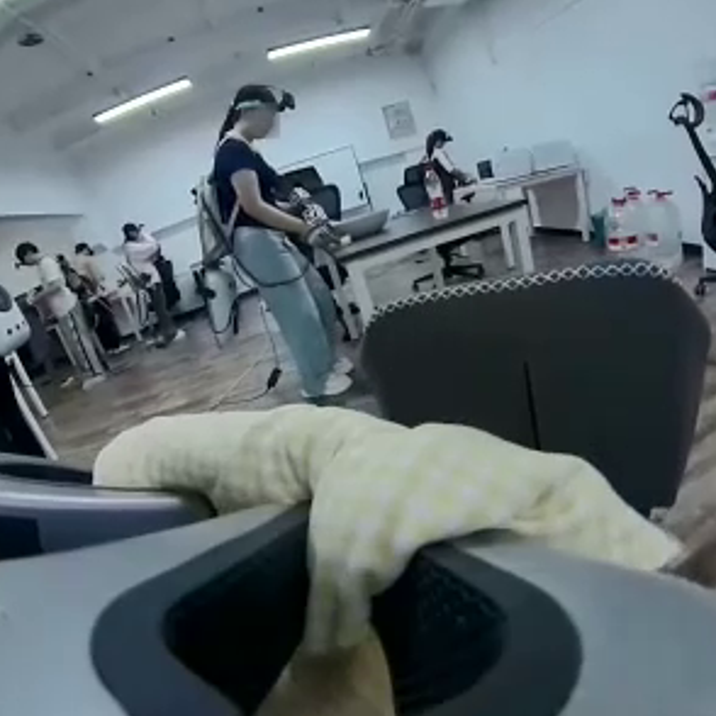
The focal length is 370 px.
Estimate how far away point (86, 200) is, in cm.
446.9
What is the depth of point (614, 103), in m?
2.20
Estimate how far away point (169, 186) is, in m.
4.62
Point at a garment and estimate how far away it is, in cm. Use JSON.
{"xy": [298, 300], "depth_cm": 168.9}
